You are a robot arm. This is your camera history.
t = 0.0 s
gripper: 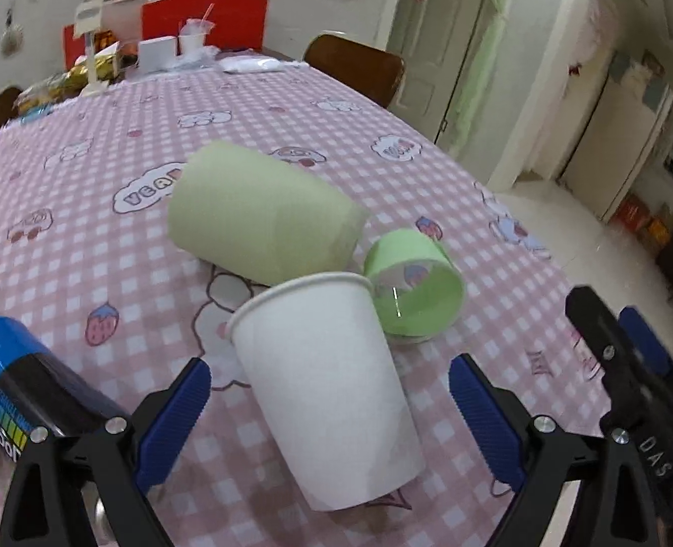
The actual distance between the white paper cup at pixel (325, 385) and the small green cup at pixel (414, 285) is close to 14 centimeters.
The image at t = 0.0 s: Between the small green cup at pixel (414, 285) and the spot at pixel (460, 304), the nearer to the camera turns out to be the spot at pixel (460, 304).
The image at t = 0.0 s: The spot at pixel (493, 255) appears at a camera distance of 27 centimeters.
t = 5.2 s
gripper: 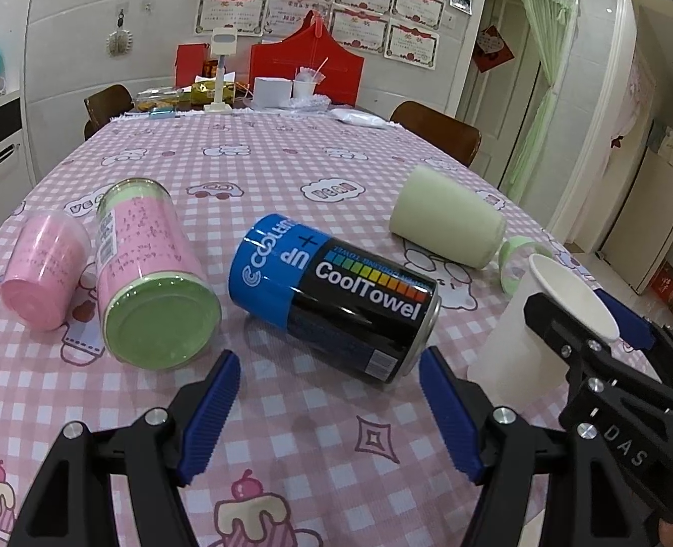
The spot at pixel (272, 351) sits 19 centimeters from the camera.
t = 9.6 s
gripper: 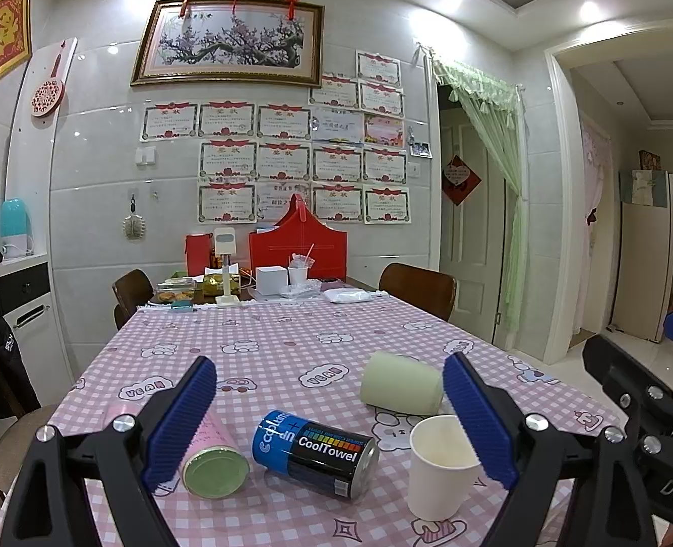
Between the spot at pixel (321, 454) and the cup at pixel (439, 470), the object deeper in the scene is the spot at pixel (321, 454).
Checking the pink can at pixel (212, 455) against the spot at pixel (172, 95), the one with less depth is the pink can at pixel (212, 455).
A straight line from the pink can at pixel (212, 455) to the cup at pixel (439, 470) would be 19 centimeters long.
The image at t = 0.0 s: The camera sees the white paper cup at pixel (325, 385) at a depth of 11 centimeters.
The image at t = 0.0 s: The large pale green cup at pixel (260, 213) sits 15 centimeters from the camera.
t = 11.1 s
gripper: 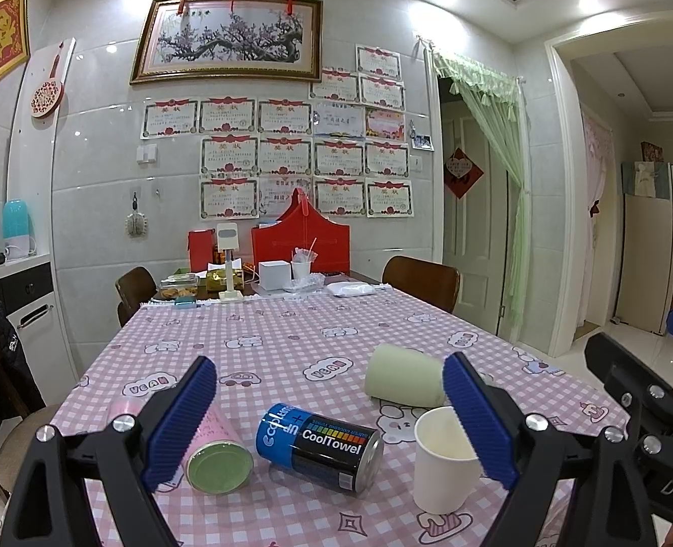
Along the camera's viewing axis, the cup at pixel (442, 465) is 19 centimeters out.
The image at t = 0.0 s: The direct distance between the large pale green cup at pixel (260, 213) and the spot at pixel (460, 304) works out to 12 centimeters.
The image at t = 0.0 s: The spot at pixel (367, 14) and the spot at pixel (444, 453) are 154 centimeters apart.
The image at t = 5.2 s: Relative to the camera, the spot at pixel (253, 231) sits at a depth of 17 centimeters.
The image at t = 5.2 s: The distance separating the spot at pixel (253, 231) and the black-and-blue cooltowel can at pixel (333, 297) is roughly 6 centimeters.
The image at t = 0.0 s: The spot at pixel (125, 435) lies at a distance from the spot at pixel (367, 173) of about 32 centimeters.
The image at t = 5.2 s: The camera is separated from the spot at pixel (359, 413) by 16 centimeters.
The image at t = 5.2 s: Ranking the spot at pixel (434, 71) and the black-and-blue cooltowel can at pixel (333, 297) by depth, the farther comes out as the spot at pixel (434, 71).
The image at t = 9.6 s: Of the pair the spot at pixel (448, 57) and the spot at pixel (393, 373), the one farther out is the spot at pixel (448, 57).
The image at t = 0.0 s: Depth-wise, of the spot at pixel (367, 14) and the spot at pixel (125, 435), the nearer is the spot at pixel (125, 435).
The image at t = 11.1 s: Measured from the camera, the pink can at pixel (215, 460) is 22 centimeters away.
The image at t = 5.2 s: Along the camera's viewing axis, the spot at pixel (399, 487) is 13 centimeters out.
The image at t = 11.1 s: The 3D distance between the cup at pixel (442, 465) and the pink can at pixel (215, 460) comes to 19 centimeters.
